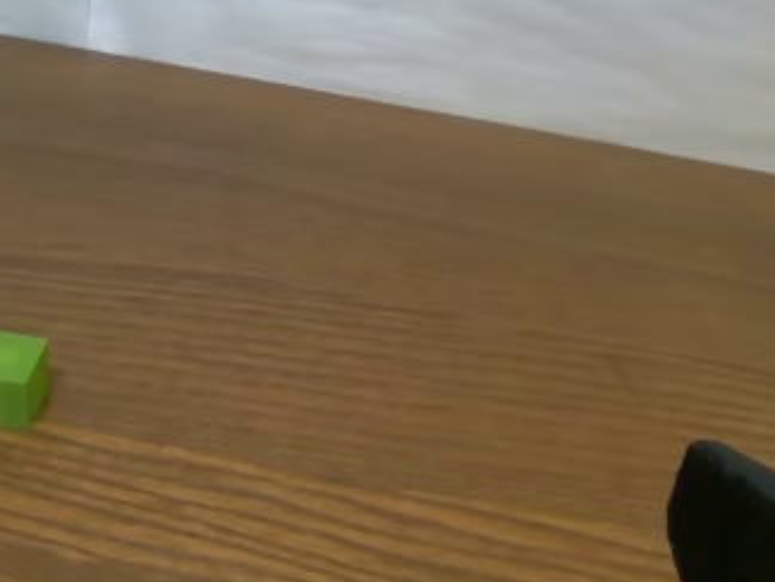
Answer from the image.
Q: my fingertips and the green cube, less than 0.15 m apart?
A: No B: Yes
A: A
